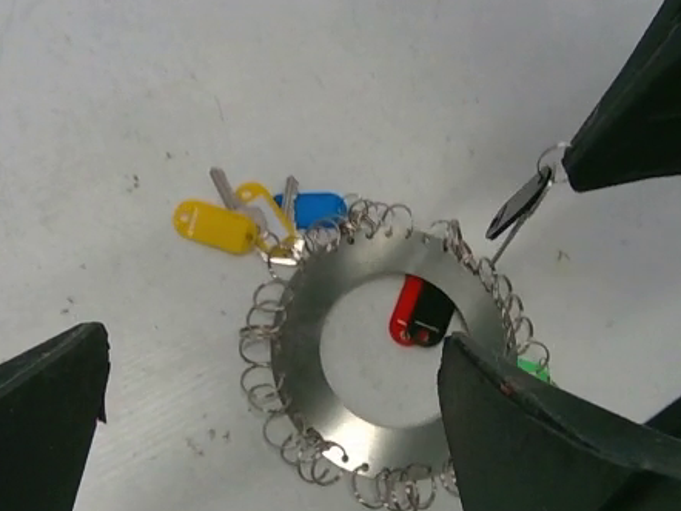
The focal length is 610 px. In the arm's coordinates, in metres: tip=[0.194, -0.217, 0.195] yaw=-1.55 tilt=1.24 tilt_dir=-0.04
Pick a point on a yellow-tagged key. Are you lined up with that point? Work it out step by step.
Yellow-tagged key: pixel (213, 225)
Spot straight below the gripper: (230, 419)
Offset right in the image ~ -0.014 m
Offset up in the image ~ 0.106 m
Image right, in the arm's axes = (cos(yaw), sin(yaw)) = (cos(-1.55), sin(-1.55)) = (0.021, -1.000)
Image up, in the arm's axes = (-sin(yaw), cos(yaw)) = (1.000, 0.021)
Move = offset right * image right + offset up * image up = -0.014 * (0.021, -1.000) + 0.106 * (1.000, 0.021) = (0.106, 0.016) m
New position = tip + move = (0.194, -0.217) + (0.106, 0.016) = (0.300, -0.201) m
Length of the move = sqrt(0.106**2 + 0.016**2) = 0.107 m
Lined up (within 0.02 m)? 0.107 >= 0.02, so no
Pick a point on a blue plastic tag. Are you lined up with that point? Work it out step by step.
Blue plastic tag: pixel (313, 205)
Spot straight below the gripper: (230, 419)
Offset right in the image ~ 0.044 m
Offset up in the image ~ 0.124 m
Image right, in the arm's axes = (cos(yaw), sin(yaw)) = (cos(-1.55), sin(-1.55)) = (0.021, -1.000)
Image up, in the arm's axes = (-sin(yaw), cos(yaw)) = (1.000, 0.021)
Move = offset right * image right + offset up * image up = 0.044 * (0.021, -1.000) + 0.124 * (1.000, 0.021) = (0.125, -0.041) m
New position = tip + move = (0.194, -0.217) + (0.125, -0.041) = (0.319, -0.258) m
Length of the move = sqrt(0.125**2 + (-0.041)**2) = 0.132 m
Lined up (within 0.02 m)? 0.132 >= 0.02, so no
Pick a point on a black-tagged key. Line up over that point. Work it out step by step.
Black-tagged key: pixel (433, 310)
Spot straight below the gripper: (230, 419)
Offset right in the image ~ 0.112 m
Offset up in the image ~ 0.064 m
Image right, in the arm's axes = (cos(yaw), sin(yaw)) = (cos(-1.55), sin(-1.55)) = (0.021, -1.000)
Image up, in the arm's axes = (-sin(yaw), cos(yaw)) = (1.000, 0.021)
Move = offset right * image right + offset up * image up = 0.112 * (0.021, -1.000) + 0.064 * (1.000, 0.021) = (0.066, -0.111) m
New position = tip + move = (0.194, -0.217) + (0.066, -0.111) = (0.260, -0.328) m
Length of the move = sqrt(0.066**2 + (-0.111)**2) = 0.129 m
Lined up before the move (within 0.02 m)? 0.129 >= 0.02, so no
